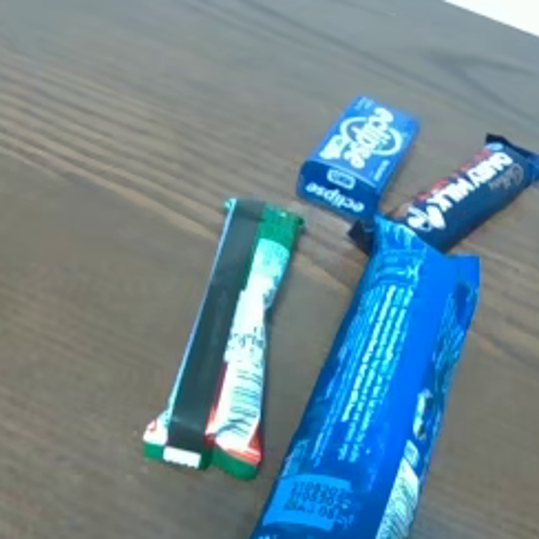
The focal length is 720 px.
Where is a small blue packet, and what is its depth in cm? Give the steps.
Position in the image: (354, 160)
Opposite edges: (324, 139), (392, 175)
Span in the image = √((392 - 324)² + (175 - 139)²) = 77 px
Real span ≈ 3.8 cm
Distance from the camera = focal length · real span / span in the image = 720 · 3.8 / 77 = 35.5 cm
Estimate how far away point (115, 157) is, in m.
0.340
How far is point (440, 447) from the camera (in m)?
0.273
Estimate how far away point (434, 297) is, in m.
0.258
